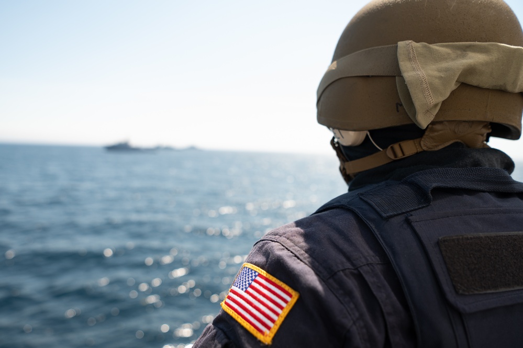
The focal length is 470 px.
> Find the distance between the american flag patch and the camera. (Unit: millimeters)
498 mm
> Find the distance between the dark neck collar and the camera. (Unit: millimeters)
626 mm
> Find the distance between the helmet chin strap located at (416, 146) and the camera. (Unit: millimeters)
639 mm
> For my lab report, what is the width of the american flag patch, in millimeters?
74 mm
